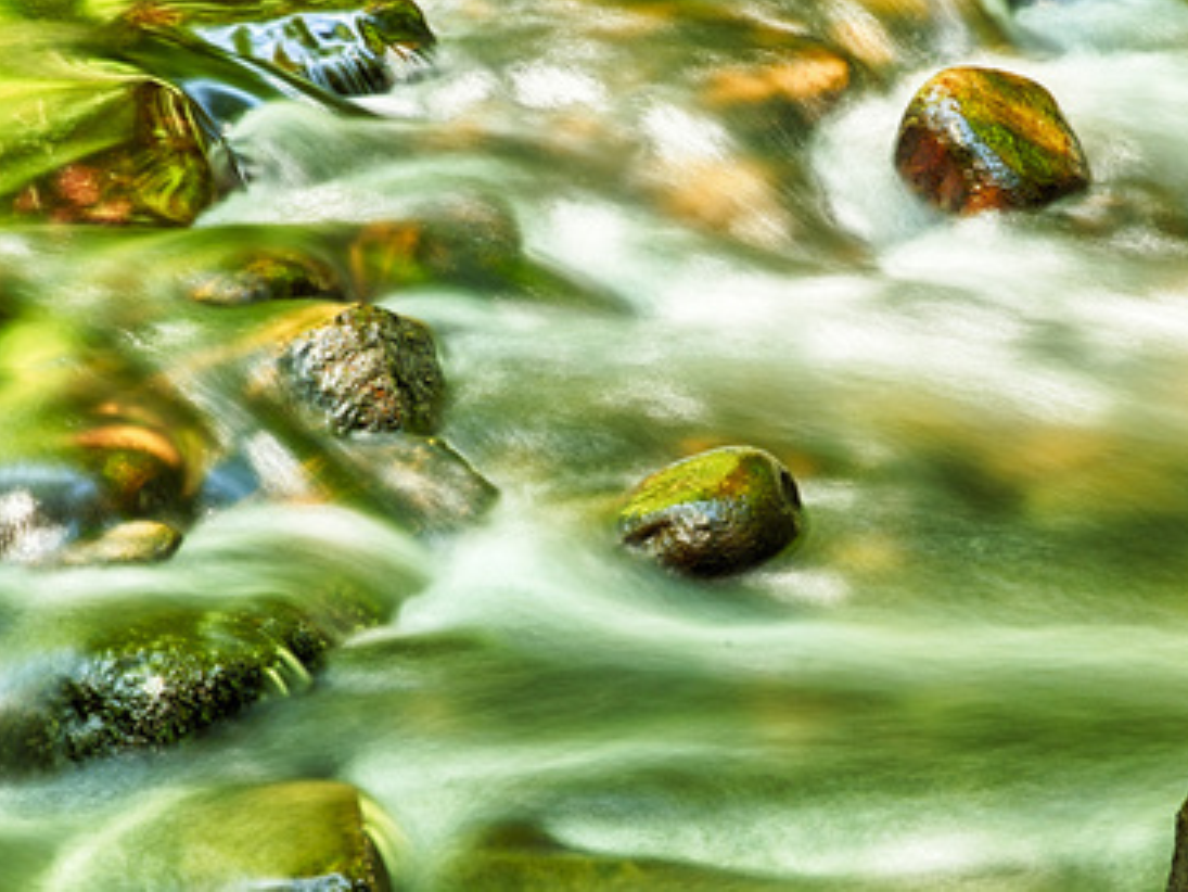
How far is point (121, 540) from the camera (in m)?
4.609
